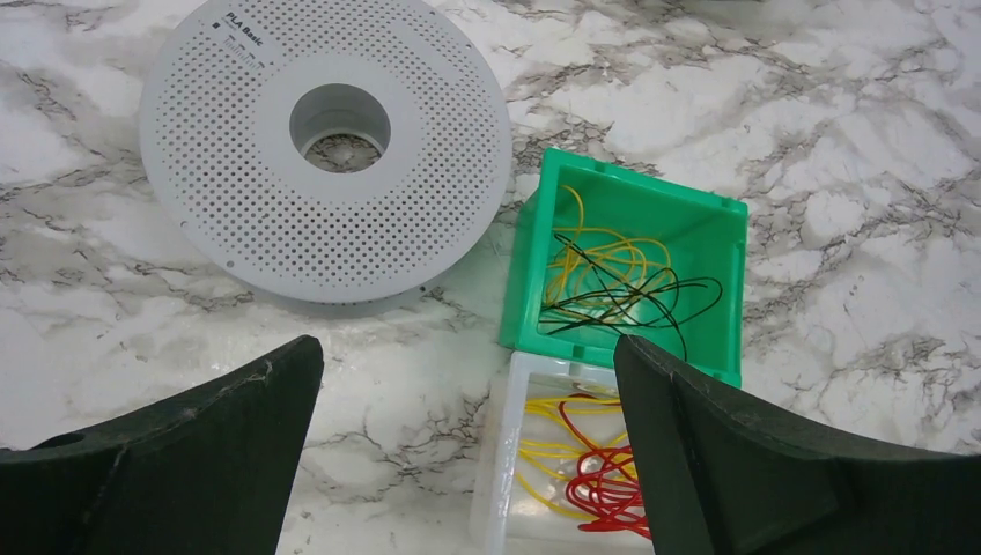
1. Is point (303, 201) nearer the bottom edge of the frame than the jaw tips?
No.
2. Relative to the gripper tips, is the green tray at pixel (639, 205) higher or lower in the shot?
In the shot, the green tray at pixel (639, 205) appears higher than the gripper tips.
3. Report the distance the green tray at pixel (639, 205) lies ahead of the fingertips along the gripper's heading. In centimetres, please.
17 cm more.
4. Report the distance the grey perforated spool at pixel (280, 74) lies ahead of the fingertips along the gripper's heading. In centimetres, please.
19 cm more.
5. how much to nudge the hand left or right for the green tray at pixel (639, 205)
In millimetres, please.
About 103 mm right, I think.
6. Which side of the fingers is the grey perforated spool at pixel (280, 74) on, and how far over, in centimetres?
Approximately 11 cm left.
